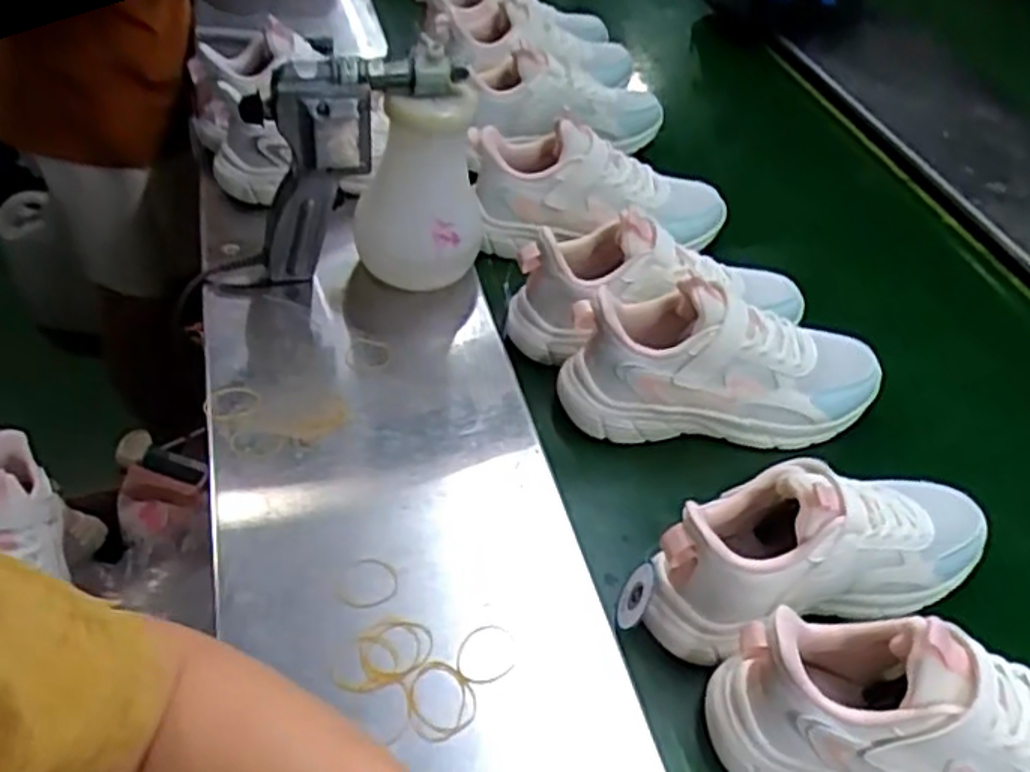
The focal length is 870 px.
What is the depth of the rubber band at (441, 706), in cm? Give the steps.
Edges: (439, 660), (439, 742)
Real size: about 4.7 cm
Apparent size = 742 - 660 = 82 px
Depth = focal length * real size / apparent size = 870 * 4.7 / 82 = 49.9 cm
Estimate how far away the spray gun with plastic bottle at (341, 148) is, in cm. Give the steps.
Edges: (422, 37), (422, 290)
Real size: about 20.3 cm
Apparent size = 290 - 37 = 253 px
Depth = focal length * real size / apparent size = 870 * 20.3 / 253 = 69.8 cm
